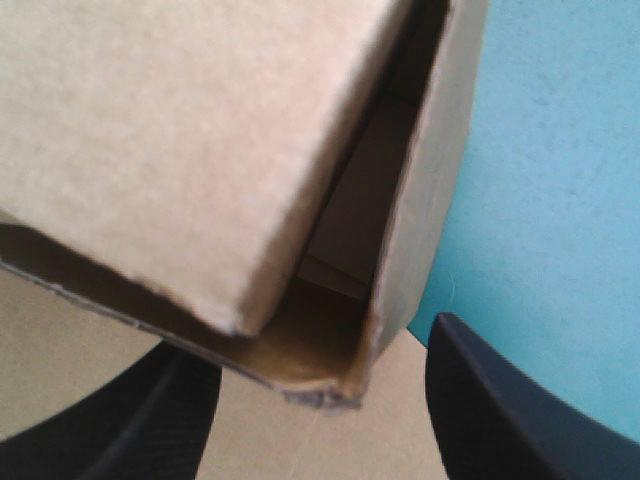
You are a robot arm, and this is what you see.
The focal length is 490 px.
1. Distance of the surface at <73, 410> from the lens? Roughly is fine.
The depth of the surface at <73, 410> is 8 cm.
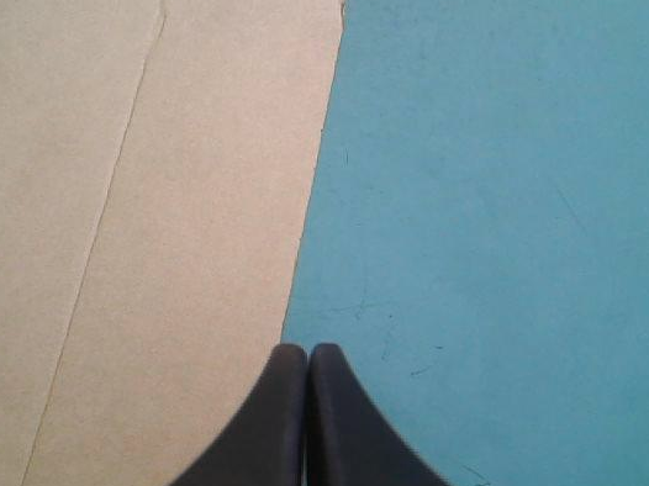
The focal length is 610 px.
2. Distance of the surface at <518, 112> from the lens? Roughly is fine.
The depth of the surface at <518, 112> is 34 cm.
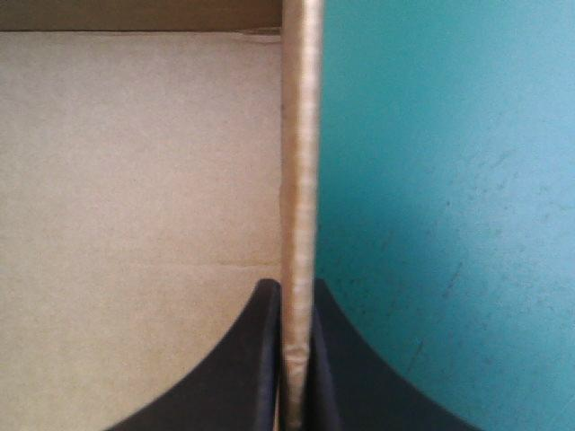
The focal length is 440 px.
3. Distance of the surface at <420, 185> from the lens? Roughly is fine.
The depth of the surface at <420, 185> is 30 cm.
